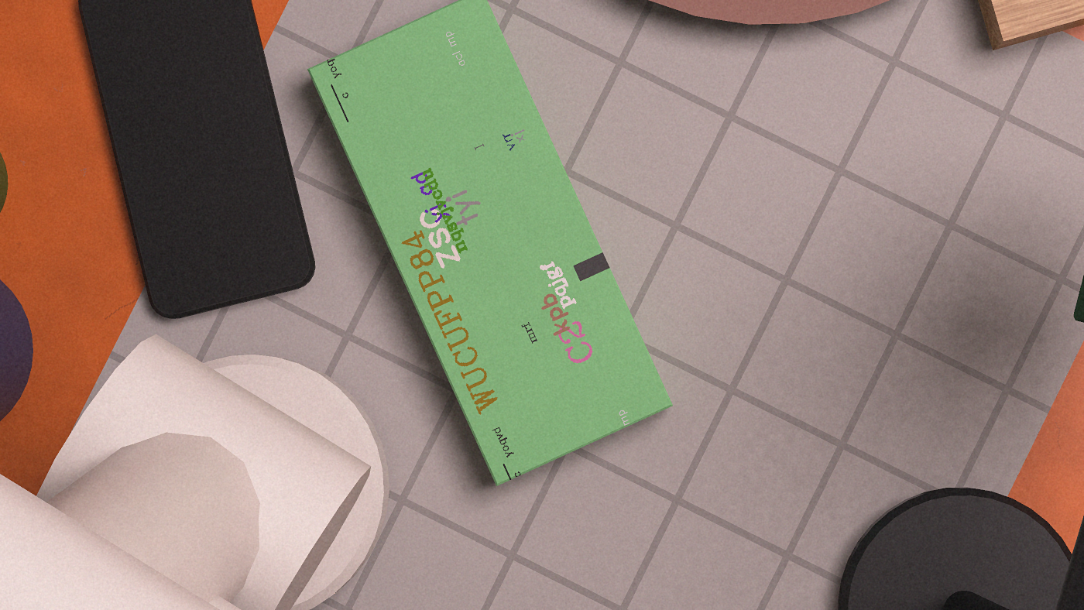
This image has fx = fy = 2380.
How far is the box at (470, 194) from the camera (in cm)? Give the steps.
Actual span ≈ 18.8 cm
Endpoints: (395, 29), (584, 445)
Span in pixels = √((584 − 395)² + (445 − 29)²) = 457 px
Depth = focal length × actual span / span in pixels = 2380 × 18.8 / 457 = 97.9 cm
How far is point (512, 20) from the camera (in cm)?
100.4
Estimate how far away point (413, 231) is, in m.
0.977
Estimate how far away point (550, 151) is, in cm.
97.8
